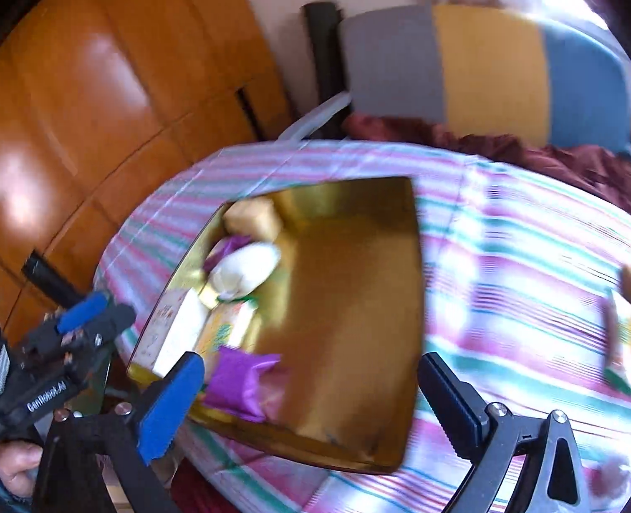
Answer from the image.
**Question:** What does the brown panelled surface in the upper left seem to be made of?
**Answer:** Polished wood

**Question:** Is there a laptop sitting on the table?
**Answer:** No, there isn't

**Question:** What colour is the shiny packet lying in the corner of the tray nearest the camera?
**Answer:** Purple

**Question:** What is the distance between the camera and the tray at (353, 279)?
**Answer:** Somewhere near 249 mm.

**Question:** The spot at (337, 166) is how far from the camera?
**Answer:** Its depth is about 423 mm.

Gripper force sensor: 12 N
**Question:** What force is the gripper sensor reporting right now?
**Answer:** 12 N

